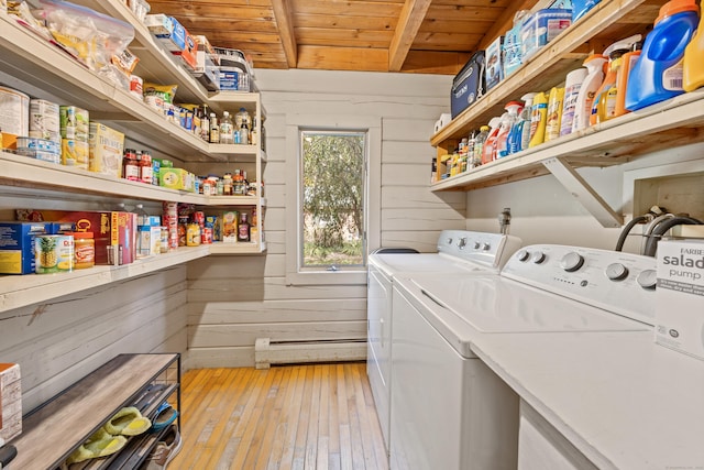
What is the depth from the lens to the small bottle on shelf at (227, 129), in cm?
213.9
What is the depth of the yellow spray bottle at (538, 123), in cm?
120.1
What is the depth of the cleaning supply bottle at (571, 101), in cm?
102.7
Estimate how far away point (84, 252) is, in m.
1.11
